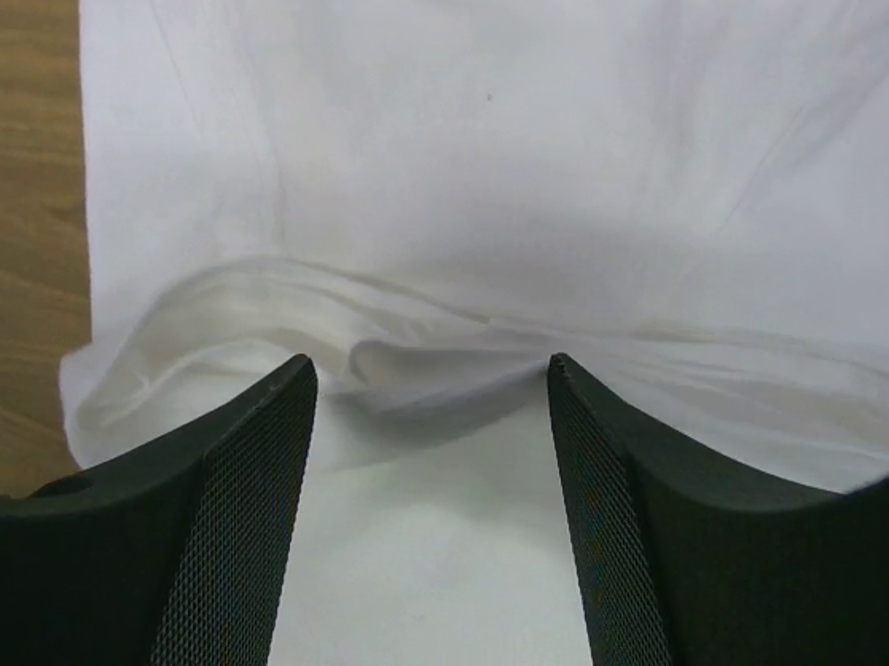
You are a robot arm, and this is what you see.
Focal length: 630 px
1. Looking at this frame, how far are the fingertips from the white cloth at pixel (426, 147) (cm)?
6.2
